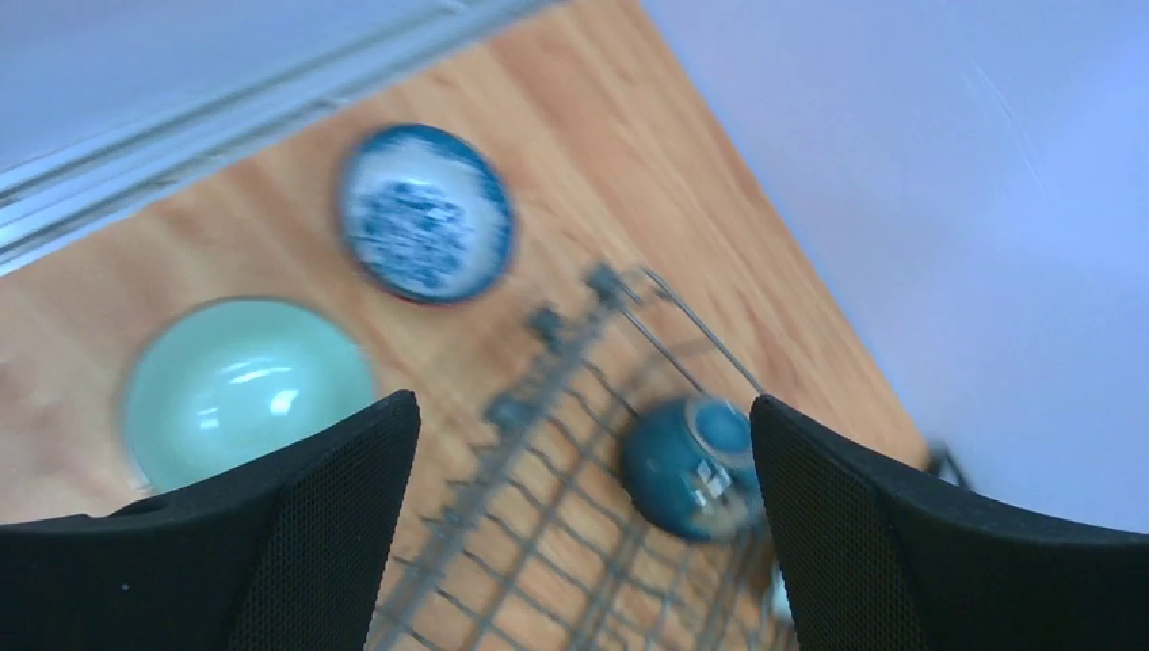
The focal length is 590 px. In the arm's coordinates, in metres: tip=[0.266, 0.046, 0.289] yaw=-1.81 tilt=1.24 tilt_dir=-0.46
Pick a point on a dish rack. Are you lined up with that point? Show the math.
Dish rack: at (544, 570)
Spot straight below the gripper: (351, 467)
Gap right in the image: about 0.147 m
Gap up in the image: about -0.066 m
Image right, in the arm's axes = (cos(yaw), sin(yaw)) = (cos(-1.81), sin(-1.81)) = (-0.237, -0.972)
Image up, in the arm's axes = (-sin(yaw), cos(yaw)) = (0.972, -0.237)
Move = gap right * image right + gap up * image up = 0.147 * (-0.237, -0.972) + (-0.066) * (0.972, -0.237) = (-0.099, -0.127) m
Target = tip + move = (0.266, 0.046) + (-0.099, -0.127) = (0.167, -0.081) m
Distance to move = sqrt((-0.099)^2 + (-0.127)^2) = 0.161 m
Lined up (within 0.02 m)? 0.161 >= 0.02, so no
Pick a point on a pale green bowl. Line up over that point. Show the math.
Pale green bowl: at (252, 373)
Spot straight below the gripper: (351, 467)
Gap right in the image: about -0.066 m
Gap up in the image: about 0.045 m
Image right, in the arm's axes = (cos(yaw), sin(yaw)) = (cos(-1.81), sin(-1.81)) = (-0.237, -0.972)
Image up, in the arm's axes = (-sin(yaw), cos(yaw)) = (0.972, -0.237)
Move = gap right * image right + gap up * image up = -0.066 * (-0.237, -0.972) + 0.045 * (0.972, -0.237) = (0.059, 0.053) m
Target = tip + move = (0.266, 0.046) + (0.059, 0.053) = (0.325, 0.099) m
Distance to move = sqrt(0.059^2 + 0.053^2) = 0.079 m
Lined up before moving (within 0.02 m)? 0.079 >= 0.02, so no
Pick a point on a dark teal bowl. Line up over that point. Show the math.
Dark teal bowl: at (687, 455)
Spot straight below the gripper: (351, 467)
Gap right in the image: about 0.211 m
Gap up in the image: about 0.016 m
Image right, in the arm's axes = (cos(yaw), sin(yaw)) = (cos(-1.81), sin(-1.81)) = (-0.237, -0.972)
Image up, in the arm's axes = (-sin(yaw), cos(yaw)) = (0.972, -0.237)
Move = gap right * image right + gap up * image up = 0.211 * (-0.237, -0.972) + 0.016 * (0.972, -0.237) = (-0.034, -0.209) m
Target = tip + move = (0.266, 0.046) + (-0.034, -0.209) = (0.232, -0.163) m
Distance to move = sqrt((-0.034)^2 + (-0.209)^2) = 0.212 m
Lined up before moving (within 0.02 m)? 0.212 >= 0.02, so no
